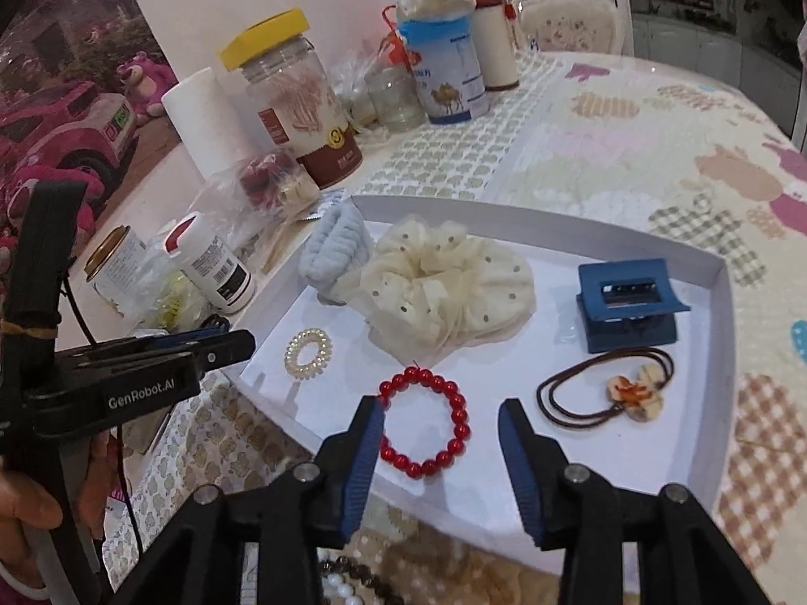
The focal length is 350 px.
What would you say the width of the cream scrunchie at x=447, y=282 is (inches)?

about 4.2in

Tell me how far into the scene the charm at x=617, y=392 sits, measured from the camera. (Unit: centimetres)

about 17.0cm

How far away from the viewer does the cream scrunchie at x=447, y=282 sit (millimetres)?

about 219mm

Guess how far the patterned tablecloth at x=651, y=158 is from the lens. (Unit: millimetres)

about 301mm

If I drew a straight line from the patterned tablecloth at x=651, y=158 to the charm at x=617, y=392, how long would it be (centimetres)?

about 29.1cm

